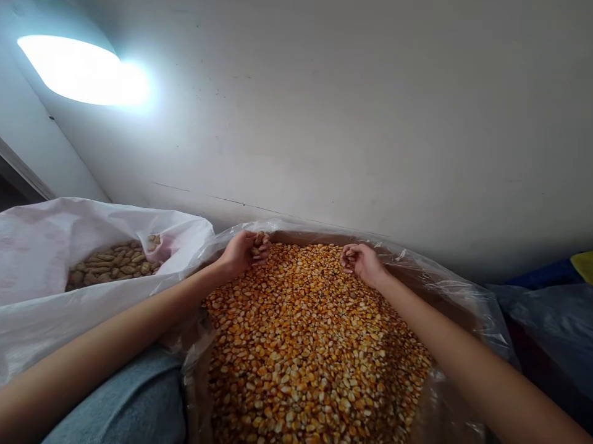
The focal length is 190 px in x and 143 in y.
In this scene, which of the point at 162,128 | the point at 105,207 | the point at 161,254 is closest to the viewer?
the point at 162,128

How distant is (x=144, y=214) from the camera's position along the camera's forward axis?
45.6 cm

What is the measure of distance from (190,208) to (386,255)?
0.515 metres

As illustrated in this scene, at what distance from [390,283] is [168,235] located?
517 millimetres

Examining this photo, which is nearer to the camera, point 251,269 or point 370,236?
point 251,269

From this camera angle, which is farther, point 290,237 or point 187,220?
point 187,220

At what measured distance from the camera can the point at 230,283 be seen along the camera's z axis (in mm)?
334

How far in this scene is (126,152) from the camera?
0.437 m

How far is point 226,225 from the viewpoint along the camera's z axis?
21.34 inches

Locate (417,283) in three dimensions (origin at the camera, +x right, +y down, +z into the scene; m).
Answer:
(0.252, 0.170, 0.415)

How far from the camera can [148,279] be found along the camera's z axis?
266mm

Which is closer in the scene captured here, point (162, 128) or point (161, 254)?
point (162, 128)

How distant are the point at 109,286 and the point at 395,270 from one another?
49.9cm

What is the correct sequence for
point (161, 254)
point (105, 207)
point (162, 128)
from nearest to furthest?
point (162, 128) < point (105, 207) < point (161, 254)

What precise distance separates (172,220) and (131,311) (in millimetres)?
342

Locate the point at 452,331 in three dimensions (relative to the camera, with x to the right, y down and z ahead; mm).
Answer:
(182, 169, 234)

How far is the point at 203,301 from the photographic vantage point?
0.315 metres

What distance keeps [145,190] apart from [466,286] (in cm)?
78.4

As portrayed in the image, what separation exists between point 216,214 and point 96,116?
355 millimetres

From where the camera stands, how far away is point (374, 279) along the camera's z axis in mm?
335

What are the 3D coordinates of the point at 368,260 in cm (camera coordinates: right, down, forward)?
(12.3, 8.8, 33.9)

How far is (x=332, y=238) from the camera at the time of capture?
0.444 m

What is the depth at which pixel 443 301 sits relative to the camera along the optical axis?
366 mm
